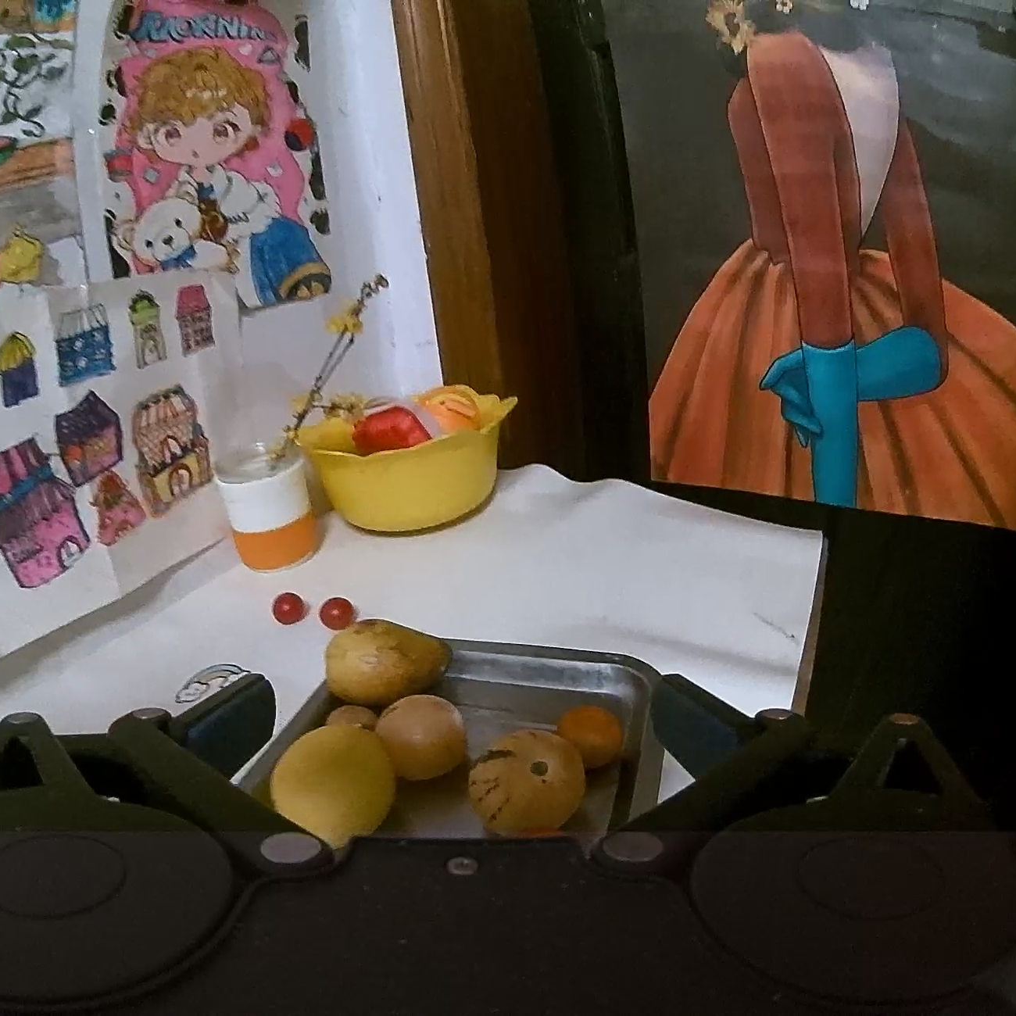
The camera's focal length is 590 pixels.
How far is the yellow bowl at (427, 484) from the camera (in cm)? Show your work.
True span: about 16.3 cm
Edges: (322, 483), (496, 456)
Apparent span = sqrt((496 - 322)^2 + (483 - 456)^2) = 176 px
Depth = focal length * true span / apparent span = 590 * 16.3 / 176 = 54.6 cm
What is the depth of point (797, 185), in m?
0.527
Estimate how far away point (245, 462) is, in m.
0.502
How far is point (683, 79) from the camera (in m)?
0.528
